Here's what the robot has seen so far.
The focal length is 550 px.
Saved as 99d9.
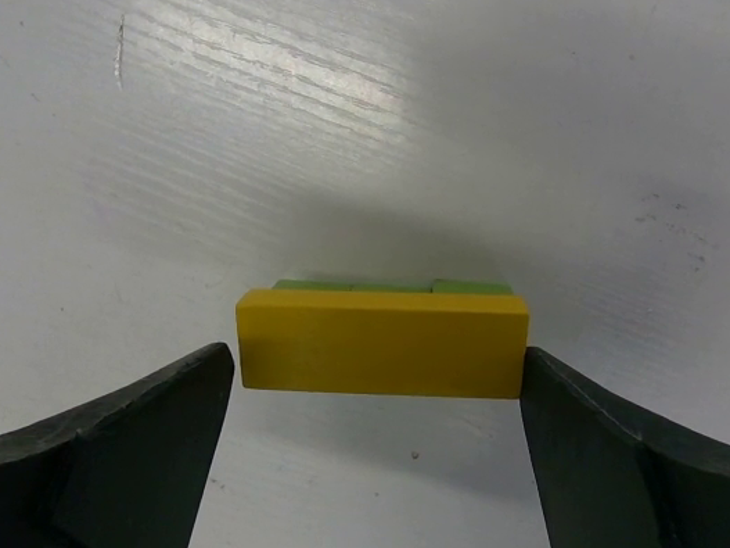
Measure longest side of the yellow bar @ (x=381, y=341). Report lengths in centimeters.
7.4

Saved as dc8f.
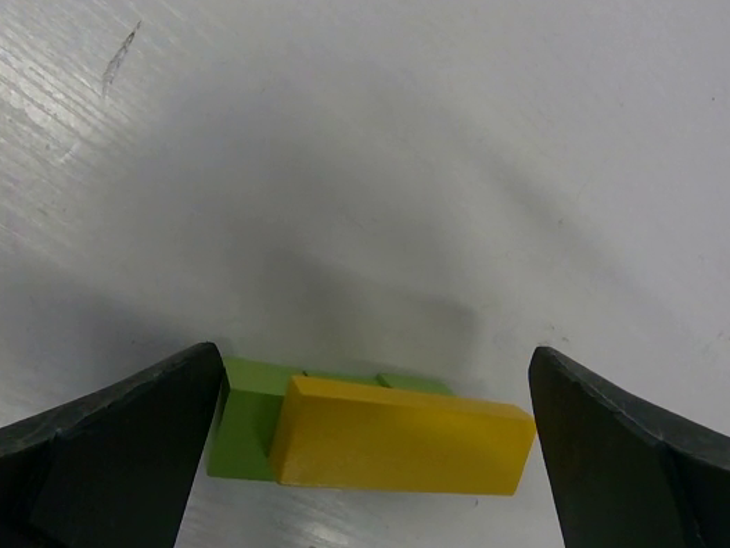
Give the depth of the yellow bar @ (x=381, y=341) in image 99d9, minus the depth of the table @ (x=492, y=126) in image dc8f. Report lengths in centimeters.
-3.7

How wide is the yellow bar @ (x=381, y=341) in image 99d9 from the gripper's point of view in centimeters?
2.7

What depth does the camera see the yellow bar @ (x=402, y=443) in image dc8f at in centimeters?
14.8

